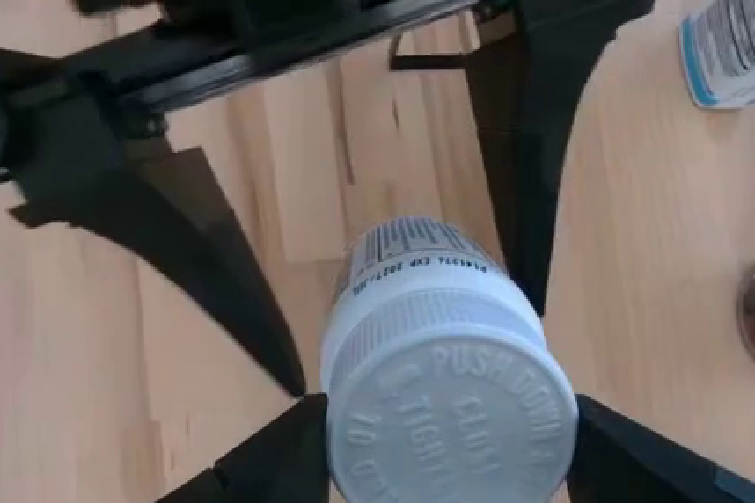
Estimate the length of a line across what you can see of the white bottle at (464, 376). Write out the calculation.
Physical span ≈ 3.8 cm
Opposite edges: (325, 393), (558, 366)
Apparent span = √((558 − 325)² + (393 − 366)²) = 235 px
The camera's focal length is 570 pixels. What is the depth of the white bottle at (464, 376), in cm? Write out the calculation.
Depth = focal length × physical span / apparent span = 570 × 3.8 / 235 = 9.2 cm
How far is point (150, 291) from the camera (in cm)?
36.3
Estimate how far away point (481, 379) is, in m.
0.090
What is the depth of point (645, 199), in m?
0.267
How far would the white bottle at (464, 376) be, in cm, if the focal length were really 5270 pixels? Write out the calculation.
Depth = focal length × physical span / apparent span = 5270 × 3.8 / 235 = 85.2 cm
